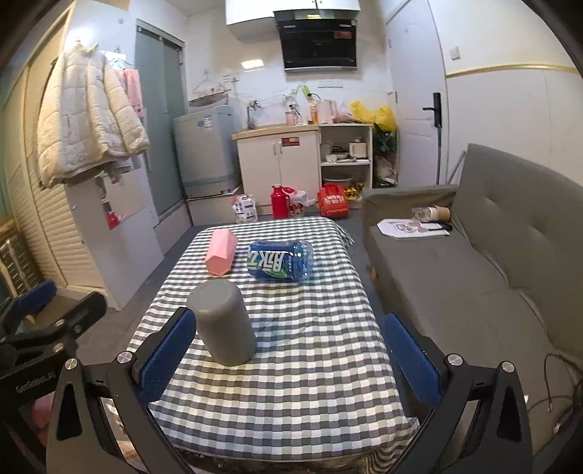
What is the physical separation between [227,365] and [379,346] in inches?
8.04

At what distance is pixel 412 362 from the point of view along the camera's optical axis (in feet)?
0.238

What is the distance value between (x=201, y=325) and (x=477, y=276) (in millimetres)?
878

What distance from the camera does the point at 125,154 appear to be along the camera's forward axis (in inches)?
34.72

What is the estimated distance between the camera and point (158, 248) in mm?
1526

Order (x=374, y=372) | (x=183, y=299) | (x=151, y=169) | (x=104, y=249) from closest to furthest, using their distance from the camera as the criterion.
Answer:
(x=374, y=372) < (x=183, y=299) < (x=104, y=249) < (x=151, y=169)

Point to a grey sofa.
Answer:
(491, 274)

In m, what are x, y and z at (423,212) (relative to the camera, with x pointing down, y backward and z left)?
(-0.169, -1.005, -0.680)

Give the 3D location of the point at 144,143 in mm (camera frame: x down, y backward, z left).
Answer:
(-548, -930, 791)

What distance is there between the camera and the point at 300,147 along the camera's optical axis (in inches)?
71.28

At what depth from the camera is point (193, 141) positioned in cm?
170.1

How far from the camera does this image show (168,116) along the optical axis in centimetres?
161.0

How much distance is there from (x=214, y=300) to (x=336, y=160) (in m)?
1.991

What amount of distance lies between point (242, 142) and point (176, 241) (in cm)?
105.5

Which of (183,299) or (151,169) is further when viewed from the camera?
(151,169)

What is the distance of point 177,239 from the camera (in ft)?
6.041

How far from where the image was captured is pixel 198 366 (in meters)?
0.257

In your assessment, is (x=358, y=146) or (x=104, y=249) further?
(x=358, y=146)
